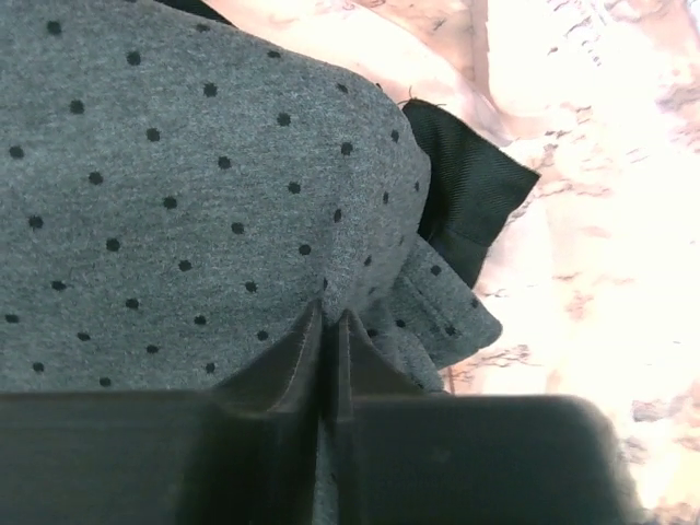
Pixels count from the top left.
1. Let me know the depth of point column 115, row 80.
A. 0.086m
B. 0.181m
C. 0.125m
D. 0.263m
C.
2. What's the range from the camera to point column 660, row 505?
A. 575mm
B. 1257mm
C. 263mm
C.
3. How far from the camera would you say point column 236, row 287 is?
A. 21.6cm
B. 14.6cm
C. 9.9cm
B.
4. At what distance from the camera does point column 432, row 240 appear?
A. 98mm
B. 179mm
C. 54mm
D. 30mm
B.
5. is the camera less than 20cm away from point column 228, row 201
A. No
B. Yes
B.
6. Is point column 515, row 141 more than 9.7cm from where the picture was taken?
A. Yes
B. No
A.
